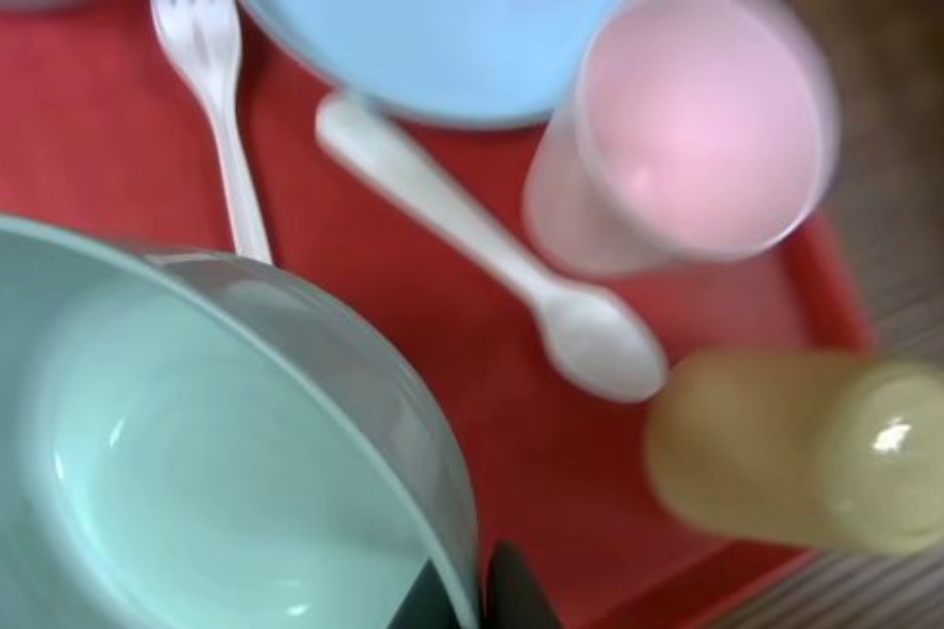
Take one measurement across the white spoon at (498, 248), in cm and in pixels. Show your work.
Actual size: about 15.9 cm
Endpoints: (337, 95), (653, 395)
Size in pixels = sqrt((653 - 337)^2 + (395 - 95)^2) = 436 px
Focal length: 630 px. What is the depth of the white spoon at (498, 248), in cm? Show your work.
Distance from the camera = focal length * actual size / size in pixels = 630 * 15.9 / 436 = 23.0 cm
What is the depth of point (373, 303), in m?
0.227
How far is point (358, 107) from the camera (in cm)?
22.4
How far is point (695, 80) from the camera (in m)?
0.169
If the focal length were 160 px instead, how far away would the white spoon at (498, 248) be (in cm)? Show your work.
Distance from the camera = focal length * actual size / size in pixels = 160 * 15.9 / 436 = 5.8 cm
